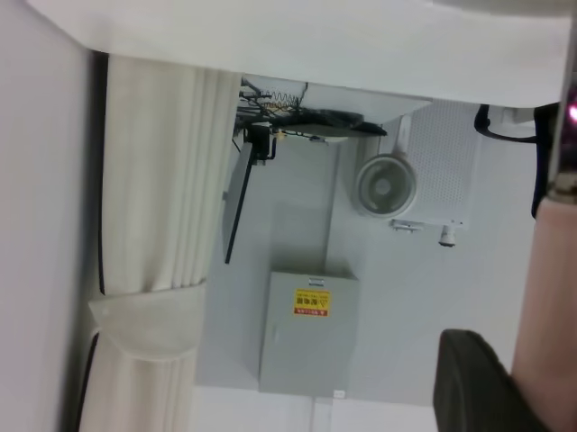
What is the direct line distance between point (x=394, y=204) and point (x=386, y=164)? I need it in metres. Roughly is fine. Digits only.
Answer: 0.2
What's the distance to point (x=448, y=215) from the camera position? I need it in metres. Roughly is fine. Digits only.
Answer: 3.1
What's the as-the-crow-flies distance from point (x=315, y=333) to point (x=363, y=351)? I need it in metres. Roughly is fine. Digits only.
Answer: 0.3
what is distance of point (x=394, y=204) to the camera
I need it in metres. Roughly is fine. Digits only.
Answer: 3.0
